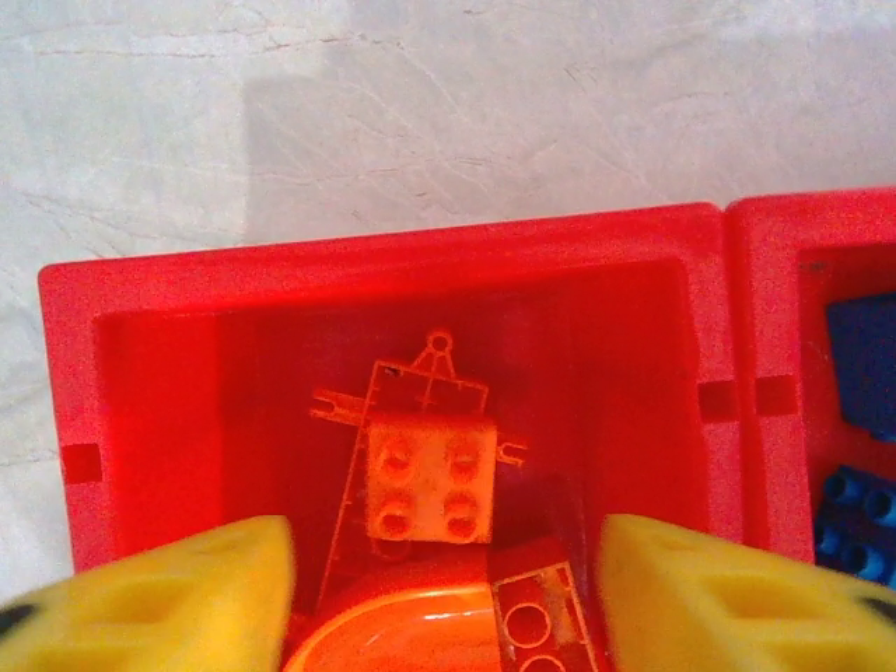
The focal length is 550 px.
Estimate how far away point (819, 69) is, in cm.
17.0
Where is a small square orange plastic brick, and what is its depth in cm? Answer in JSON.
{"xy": [430, 465], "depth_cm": 13.8}
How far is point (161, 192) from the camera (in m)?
0.171
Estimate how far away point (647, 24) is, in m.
0.169
